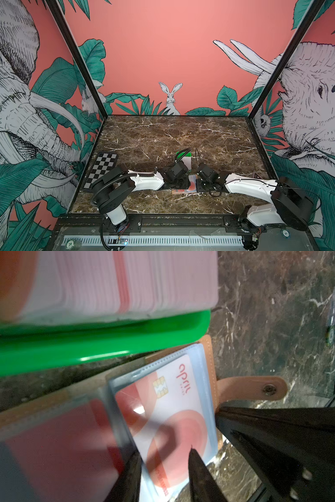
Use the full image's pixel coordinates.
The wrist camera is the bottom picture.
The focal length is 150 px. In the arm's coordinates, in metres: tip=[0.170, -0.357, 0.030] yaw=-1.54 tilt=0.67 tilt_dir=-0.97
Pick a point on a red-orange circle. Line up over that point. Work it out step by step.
Red-orange circle: pixel (169, 419)
Spot straight below the gripper: (160, 453)
Offset right in the picture ≈ 0.007 m
Offset up in the picture ≈ 0.021 m
Picture right, in the arm's axes = (cos(yaw), sin(yaw)) = (cos(-1.54), sin(-1.54)) = (0.031, -1.000)
Picture up, in the arm's axes = (-sin(yaw), cos(yaw)) = (1.000, 0.031)
Move = offset right × picture right + offset up × picture up = 0.007 × (0.031, -1.000) + 0.021 × (1.000, 0.031) = (0.021, -0.006) m
New position = tip + move = (0.170, -0.357) + (0.021, -0.006) = (0.191, -0.363) m
Distance to move = √(0.021² + (-0.006)²) = 0.022 m
Lined up to begin with (within 0.02 m)? 0.022 ≥ 0.02, so no
